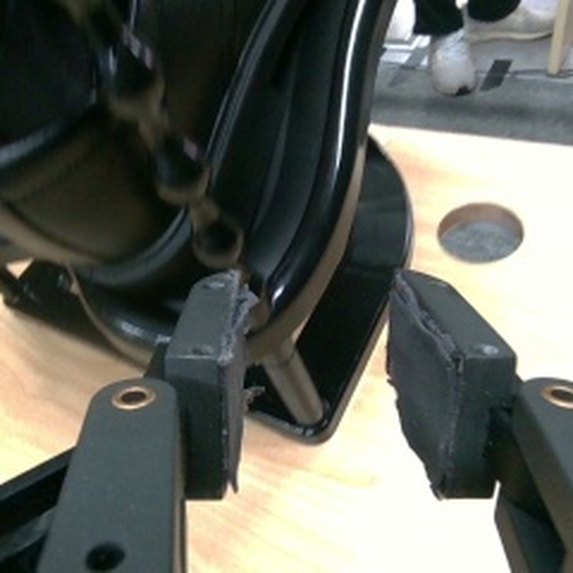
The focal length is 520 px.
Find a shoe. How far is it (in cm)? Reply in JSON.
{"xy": [450, 65], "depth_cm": 142.0}
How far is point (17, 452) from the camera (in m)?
0.311
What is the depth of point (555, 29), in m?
1.343
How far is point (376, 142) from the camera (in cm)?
37.4
